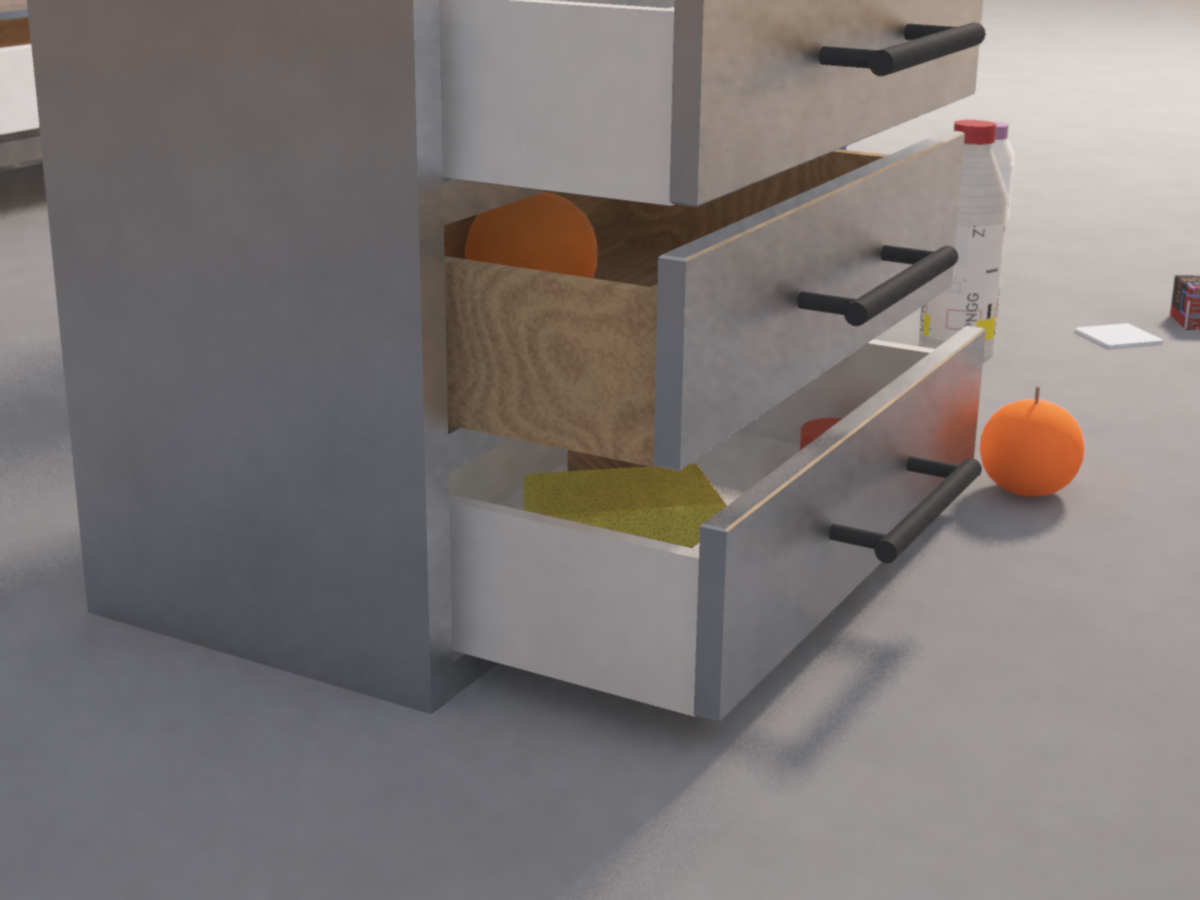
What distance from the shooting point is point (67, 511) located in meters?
0.980

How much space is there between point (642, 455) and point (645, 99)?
14.3 centimetres

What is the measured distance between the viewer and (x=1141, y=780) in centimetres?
71.6

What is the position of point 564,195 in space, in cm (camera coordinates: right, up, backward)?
(-2.0, 14.6, -99.0)

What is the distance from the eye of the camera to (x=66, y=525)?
0.960 metres

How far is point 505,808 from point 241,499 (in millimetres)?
195

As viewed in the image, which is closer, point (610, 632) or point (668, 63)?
point (668, 63)

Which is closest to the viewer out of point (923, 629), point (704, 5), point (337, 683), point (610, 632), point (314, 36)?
point (704, 5)

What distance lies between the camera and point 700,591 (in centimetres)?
70.5

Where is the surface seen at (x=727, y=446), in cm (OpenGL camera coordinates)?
(7.6, 0.2, -103.3)

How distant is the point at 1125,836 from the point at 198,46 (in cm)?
49.1

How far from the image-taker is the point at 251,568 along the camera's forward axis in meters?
0.791

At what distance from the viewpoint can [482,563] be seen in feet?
2.491

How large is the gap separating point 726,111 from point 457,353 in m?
0.157

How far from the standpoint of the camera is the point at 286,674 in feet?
2.613

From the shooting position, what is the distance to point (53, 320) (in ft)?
4.424

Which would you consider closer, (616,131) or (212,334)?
(616,131)
